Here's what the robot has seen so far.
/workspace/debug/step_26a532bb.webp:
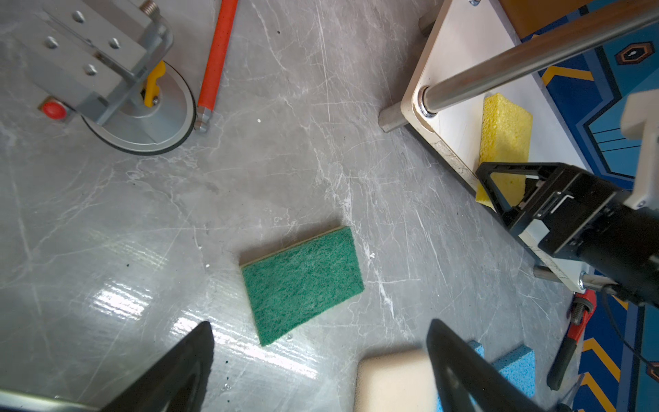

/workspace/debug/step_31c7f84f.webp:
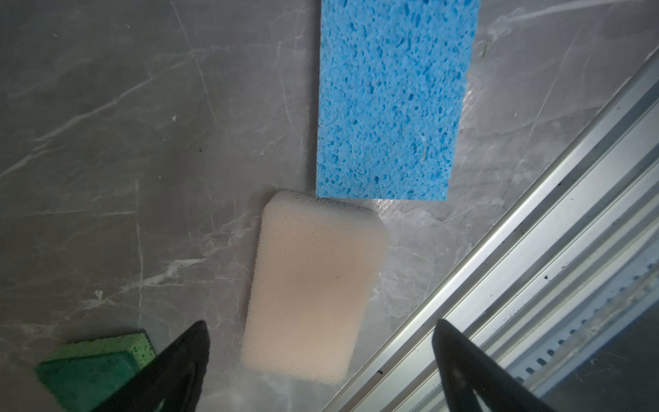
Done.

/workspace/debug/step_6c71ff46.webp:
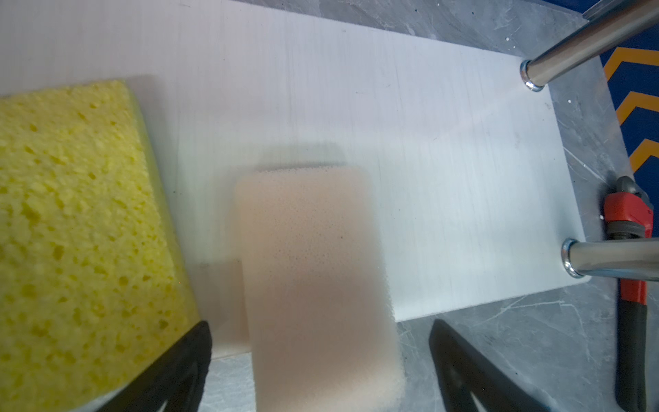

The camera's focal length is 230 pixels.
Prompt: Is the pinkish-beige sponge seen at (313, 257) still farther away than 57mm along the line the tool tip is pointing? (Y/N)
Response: N

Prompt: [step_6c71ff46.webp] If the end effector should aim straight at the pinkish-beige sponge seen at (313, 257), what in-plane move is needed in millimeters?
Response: 4mm to the left / 17mm up

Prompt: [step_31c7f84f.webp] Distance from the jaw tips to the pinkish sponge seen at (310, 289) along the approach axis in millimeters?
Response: 36mm

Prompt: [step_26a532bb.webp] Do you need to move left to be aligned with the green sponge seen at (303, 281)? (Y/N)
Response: Y

